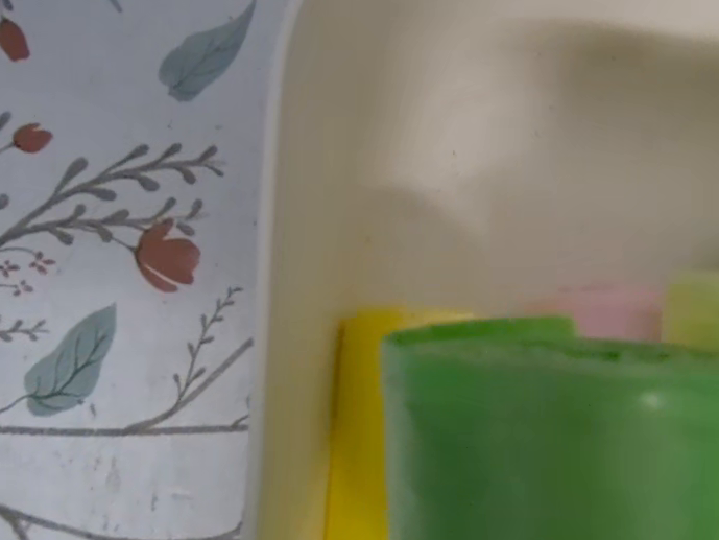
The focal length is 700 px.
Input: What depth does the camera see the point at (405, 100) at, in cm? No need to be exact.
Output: 19 centimeters
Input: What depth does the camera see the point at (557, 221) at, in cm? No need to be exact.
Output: 19 centimeters
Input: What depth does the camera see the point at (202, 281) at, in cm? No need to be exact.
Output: 20 centimeters
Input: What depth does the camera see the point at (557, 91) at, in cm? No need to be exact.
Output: 19 centimeters
